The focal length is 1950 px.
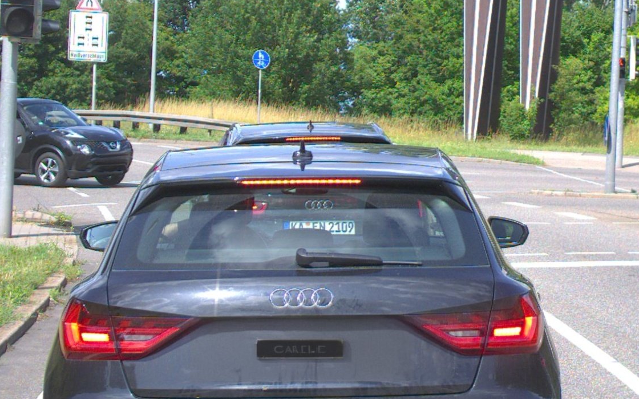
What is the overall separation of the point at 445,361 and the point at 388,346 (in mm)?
202

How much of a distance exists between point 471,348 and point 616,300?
32.2ft

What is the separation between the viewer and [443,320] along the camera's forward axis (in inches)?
242

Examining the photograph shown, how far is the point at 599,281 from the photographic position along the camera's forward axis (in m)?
17.4

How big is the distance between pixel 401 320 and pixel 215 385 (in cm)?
61

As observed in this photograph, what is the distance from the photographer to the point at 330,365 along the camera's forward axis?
623 centimetres

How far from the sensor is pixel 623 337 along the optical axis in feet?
43.3

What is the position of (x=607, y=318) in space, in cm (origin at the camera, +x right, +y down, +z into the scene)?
(212, 87, 1437)

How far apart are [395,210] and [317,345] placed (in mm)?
677

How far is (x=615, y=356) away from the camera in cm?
1220

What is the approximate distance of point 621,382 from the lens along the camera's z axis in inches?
438

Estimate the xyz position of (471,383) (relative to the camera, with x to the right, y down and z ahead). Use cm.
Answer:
(47, 57, 607)

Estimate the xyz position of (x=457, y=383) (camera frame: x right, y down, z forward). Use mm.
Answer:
(434, 571, 6120)

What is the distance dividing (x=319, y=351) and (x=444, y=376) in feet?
1.41

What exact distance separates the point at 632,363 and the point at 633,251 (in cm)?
915

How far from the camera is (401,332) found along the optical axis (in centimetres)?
608

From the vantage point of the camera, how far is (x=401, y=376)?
20.1 feet

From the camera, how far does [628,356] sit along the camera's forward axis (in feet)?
40.4
